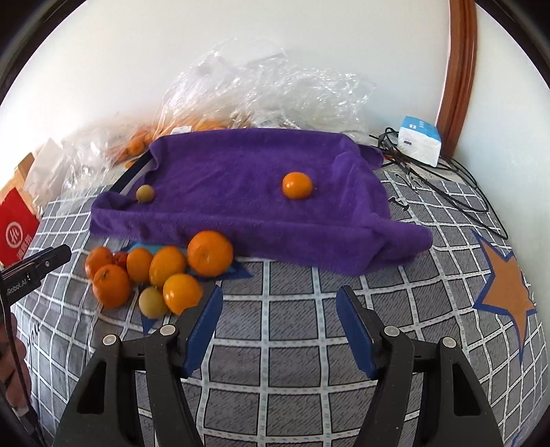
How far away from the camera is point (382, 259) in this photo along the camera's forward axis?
17.3 centimetres

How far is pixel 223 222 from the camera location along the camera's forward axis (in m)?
0.17

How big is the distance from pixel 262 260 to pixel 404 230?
0.13 metres

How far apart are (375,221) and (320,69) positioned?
0.32m

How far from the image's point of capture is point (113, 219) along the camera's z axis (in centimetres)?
19.1

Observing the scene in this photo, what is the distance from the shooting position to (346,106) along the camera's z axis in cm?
34.0

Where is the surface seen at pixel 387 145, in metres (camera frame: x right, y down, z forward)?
(0.196, -0.160, 0.322)

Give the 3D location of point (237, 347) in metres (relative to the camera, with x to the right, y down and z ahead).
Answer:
(-0.031, 0.084, 0.140)

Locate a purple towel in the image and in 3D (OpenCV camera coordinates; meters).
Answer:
(248, 206), at (-0.035, -0.031, 0.234)

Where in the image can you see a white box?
(419, 139)

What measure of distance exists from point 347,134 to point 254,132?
0.17 meters

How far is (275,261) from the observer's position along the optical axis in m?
0.19

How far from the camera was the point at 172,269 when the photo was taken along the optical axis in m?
0.16

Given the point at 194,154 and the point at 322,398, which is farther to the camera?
the point at 194,154

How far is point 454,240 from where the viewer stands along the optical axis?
195 millimetres

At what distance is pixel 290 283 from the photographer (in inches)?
6.97

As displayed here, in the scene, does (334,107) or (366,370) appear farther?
(334,107)

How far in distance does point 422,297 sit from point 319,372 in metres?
0.11

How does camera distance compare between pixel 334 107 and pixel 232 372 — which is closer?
pixel 232 372
